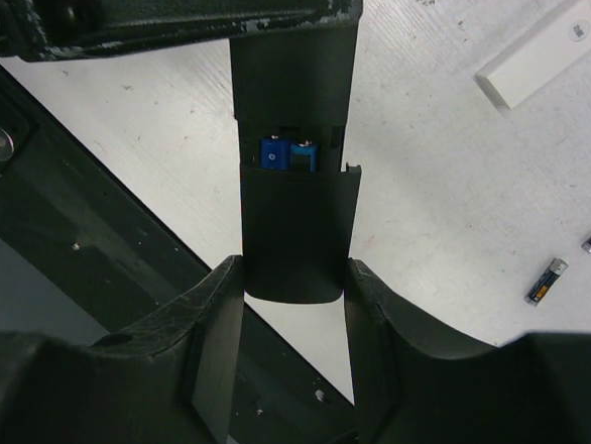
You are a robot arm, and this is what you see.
Distance to the surface at (225, 131) exceeds distance to the surface at (396, 425) by how much? Report lengths in mm. Number only.
240
Find the real distance, not the image one, between the dark remote control near (293, 75) and the cover near (291, 226). Report lengths in mm. Number only.
47
Say the depth of the cover near (291, 226). Report lengths in mm. Number only.
131
what is distance between the surface at (84, 298) and the surface at (299, 218)
Report lengths in mm. Number only.
342
